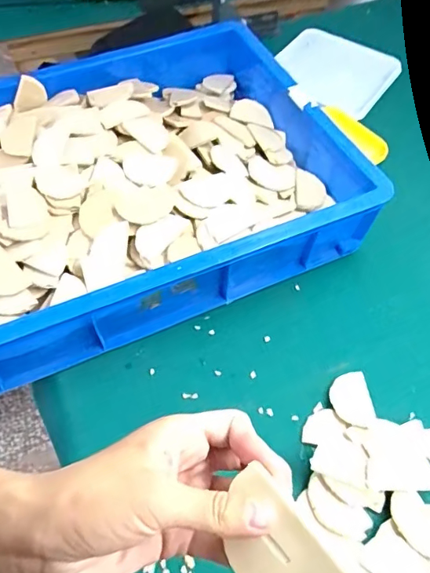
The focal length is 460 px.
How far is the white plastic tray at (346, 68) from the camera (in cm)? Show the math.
Opposite edges: (275, 55), (383, 94)
Physical size ~ 21.4 cm
Size in the image = sqrt((383 - 275)**2 + (94 - 55)**2) = 115 px
Distance = focal length * physical size / size in the image = 460 * 21.4 / 115 = 85.6 cm
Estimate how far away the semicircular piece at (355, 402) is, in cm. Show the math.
Opposite edges: (346, 373), (363, 427)
Physical size ~ 6.4 cm
Size in the image = sqrt((363 - 346)**2 + (427 - 373)**2) = 57 px
Distance = focal length * physical size / size in the image = 460 * 6.4 / 57 = 51.6 cm
